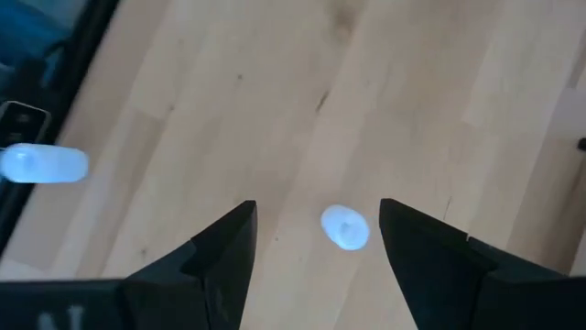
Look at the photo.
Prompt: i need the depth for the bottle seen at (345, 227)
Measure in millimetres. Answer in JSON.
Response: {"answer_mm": 241}

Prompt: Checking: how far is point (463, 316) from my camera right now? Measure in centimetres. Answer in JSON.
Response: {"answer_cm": 6}

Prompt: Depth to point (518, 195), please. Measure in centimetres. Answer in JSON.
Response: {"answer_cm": 31}

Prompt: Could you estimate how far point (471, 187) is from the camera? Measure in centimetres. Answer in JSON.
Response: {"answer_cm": 31}

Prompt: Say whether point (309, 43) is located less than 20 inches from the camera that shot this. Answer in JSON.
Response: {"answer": true}

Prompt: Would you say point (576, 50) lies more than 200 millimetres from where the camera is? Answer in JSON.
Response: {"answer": true}

